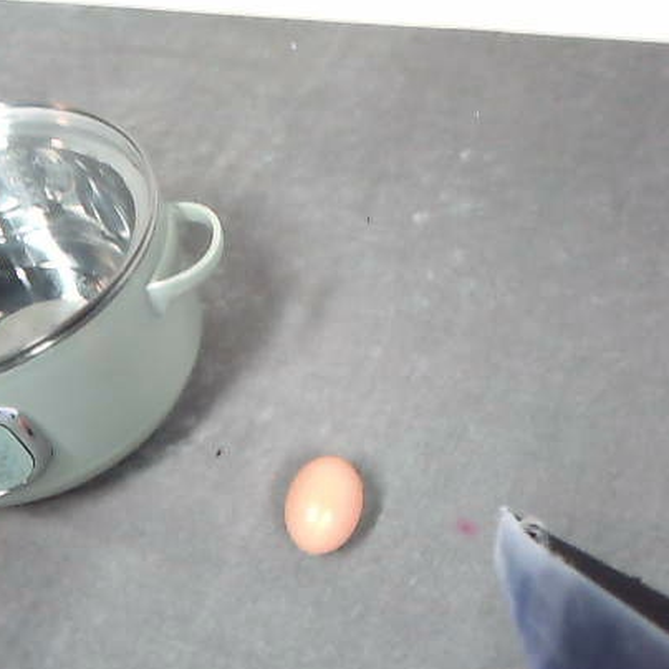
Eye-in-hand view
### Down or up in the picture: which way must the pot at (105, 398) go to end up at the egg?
down

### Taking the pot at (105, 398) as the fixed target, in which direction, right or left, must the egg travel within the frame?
left

